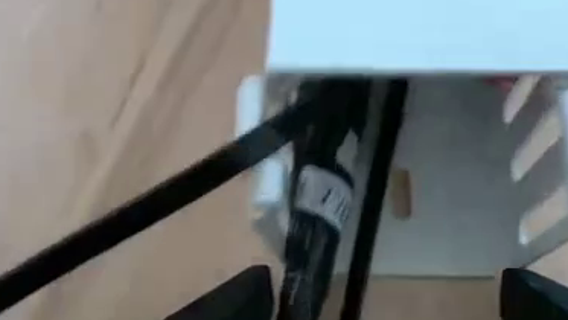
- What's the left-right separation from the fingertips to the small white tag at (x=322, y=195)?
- 1.1 cm left
